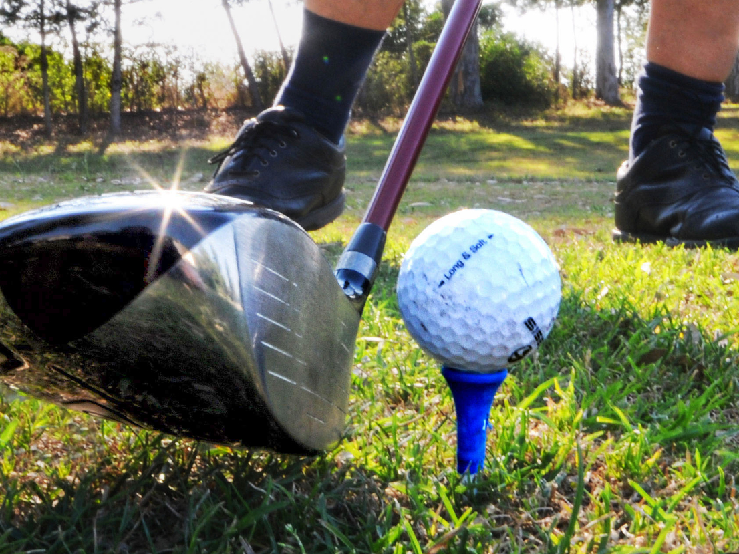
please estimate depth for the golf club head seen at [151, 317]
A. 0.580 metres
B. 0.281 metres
B
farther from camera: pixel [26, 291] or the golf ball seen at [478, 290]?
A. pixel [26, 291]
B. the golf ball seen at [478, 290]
B
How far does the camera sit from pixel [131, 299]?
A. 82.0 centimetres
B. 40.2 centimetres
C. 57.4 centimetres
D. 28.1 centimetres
D
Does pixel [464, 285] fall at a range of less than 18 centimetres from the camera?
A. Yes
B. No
B
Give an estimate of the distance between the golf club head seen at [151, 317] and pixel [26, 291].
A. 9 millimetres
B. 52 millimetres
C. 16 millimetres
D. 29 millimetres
D
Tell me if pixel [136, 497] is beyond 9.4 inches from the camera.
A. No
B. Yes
B
